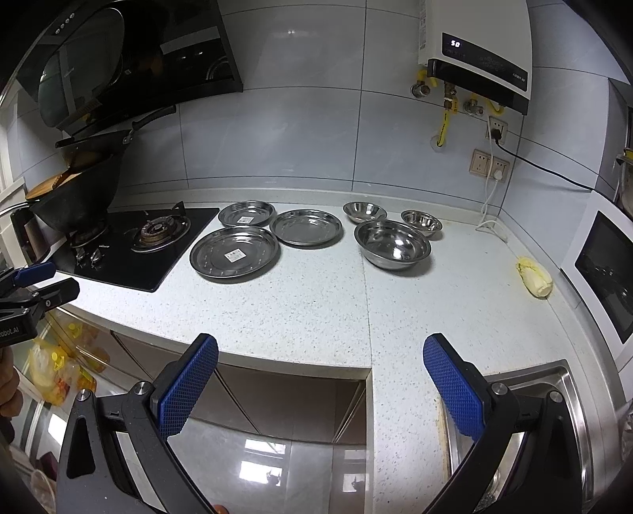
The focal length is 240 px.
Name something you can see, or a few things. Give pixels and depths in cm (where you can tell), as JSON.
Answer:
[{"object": "small bowl", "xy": [421, 222], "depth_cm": 62.0}, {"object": "yellowish vegetable", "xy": [535, 277]}, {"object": "sink", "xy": [568, 385]}, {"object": "large bowl", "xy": [393, 244], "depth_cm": 54.0}]

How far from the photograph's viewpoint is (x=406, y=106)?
49.9 centimetres

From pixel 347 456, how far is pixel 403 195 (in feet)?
3.147

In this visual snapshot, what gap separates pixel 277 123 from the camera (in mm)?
570

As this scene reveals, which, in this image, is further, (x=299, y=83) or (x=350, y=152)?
(x=350, y=152)

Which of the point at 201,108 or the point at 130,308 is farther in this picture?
the point at 201,108

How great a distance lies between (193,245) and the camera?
533 millimetres

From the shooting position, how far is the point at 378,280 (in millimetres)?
454

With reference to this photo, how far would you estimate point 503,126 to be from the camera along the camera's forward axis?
45.4cm

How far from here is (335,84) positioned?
0.489 metres

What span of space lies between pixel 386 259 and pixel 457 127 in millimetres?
447

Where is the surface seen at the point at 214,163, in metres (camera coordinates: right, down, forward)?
(-0.318, -0.319, 0.654)

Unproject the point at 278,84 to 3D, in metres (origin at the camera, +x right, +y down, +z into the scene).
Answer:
(-0.102, -0.478, 0.498)

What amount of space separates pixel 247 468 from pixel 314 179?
1067 millimetres

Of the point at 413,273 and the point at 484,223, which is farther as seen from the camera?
the point at 484,223

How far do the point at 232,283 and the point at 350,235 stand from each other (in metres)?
0.297

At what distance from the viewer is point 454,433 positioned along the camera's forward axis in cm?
21.5

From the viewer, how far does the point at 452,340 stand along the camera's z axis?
34.3 cm
